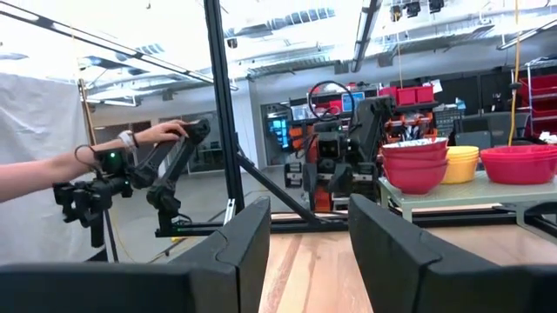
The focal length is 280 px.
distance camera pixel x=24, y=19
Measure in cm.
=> Looks like 280.7cm.
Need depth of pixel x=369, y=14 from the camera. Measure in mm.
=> Somewhere near 3389mm.
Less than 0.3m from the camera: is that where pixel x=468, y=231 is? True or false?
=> False
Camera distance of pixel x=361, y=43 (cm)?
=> The depth is 415.8cm.
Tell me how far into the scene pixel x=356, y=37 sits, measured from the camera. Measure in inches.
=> Approximately 164.2in.
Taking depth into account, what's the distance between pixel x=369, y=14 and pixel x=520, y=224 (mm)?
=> Just about 3382mm.
